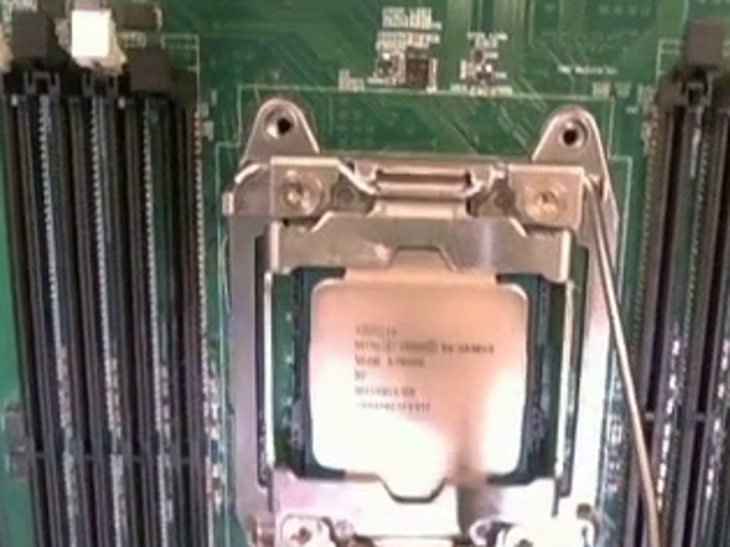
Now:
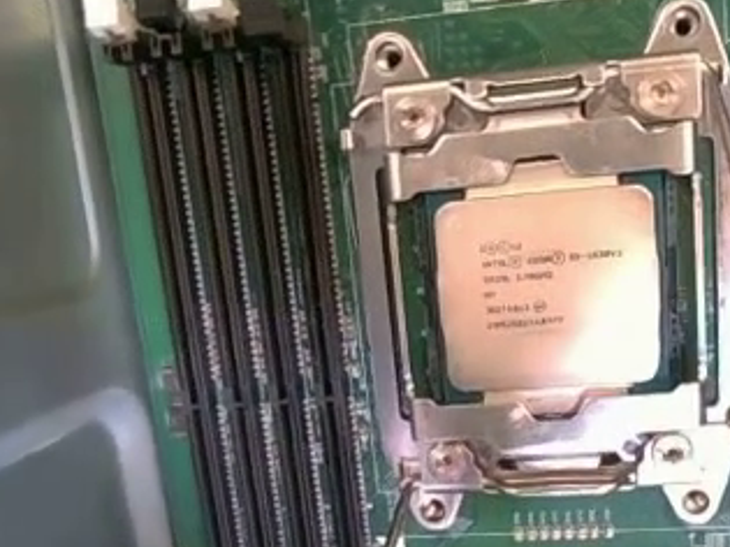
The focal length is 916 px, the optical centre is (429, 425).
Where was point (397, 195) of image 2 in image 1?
[275, 265]
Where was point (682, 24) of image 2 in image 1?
[569, 135]
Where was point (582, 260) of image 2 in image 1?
[454, 352]
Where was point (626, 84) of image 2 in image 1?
[513, 188]
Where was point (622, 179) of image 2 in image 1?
[500, 279]
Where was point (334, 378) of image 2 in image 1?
[192, 439]
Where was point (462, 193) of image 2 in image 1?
[342, 272]
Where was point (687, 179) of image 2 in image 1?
[561, 286]
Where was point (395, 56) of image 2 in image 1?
[285, 124]
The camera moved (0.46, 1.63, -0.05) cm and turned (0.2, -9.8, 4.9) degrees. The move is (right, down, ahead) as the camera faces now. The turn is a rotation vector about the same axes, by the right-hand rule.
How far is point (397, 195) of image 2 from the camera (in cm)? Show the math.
Same point in image 1: (275, 265)
Lens distortion: small
Corrected for the turn = (275, 265) rotated by (-0.2, 9.8, -4.9) degrees = (420, 278)
Parallax in y = 278 - 195 = 83 px
Pixels from centre = 278 - 425 = -147 px
Depth = (focal length * move down - pixels from centre * move ahead) / parallax = (916 * 1.63 - (-147) * (-0.05)) / 83 = (1493.08 - 7.35) / 83 = 1485.73 / 83 = 17.9 cm
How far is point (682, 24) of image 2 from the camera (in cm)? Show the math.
Same point in image 1: (569, 135)
Lens distortion: small
Corrected for the turn = (569, 135) rotated by (-0.2, 9.8, -4.9) degrees = (708, 109)
Parallax in y = 109 - 24 = 85 px
Pixels from centre = 109 - 425 = -316 px
Depth = (focal length * move down - pixels from centre * move ahead) / parallax = (916 * 1.63 - (-316) * (-0.05)) / 85 = (1493.08 - 15.8) / 85 = 1477.28 / 85 = 17.4 cm
